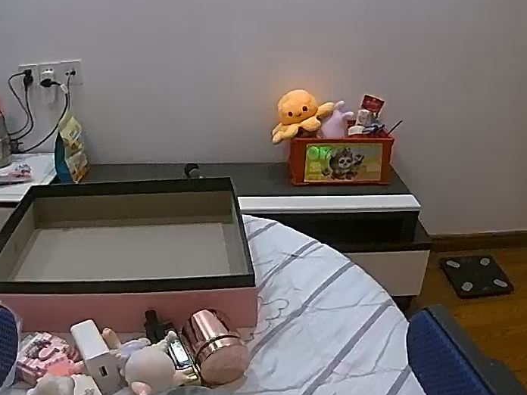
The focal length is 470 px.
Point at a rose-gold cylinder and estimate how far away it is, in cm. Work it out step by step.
Location: (219, 353)
Edges: (194, 357), (238, 335)
Size in the image = sqrt((238 - 194)^2 + (357 - 335)^2) = 49 px
Physical size ≈ 4.0 cm
Distance from the camera = focal length * physical size / size in the image = 470 * 4.0 / 49 = 38.4 cm
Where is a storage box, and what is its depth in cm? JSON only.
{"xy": [354, 158], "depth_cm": 142.9}
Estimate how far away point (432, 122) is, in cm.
159.0
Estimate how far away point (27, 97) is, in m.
1.619
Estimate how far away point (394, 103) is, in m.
1.576
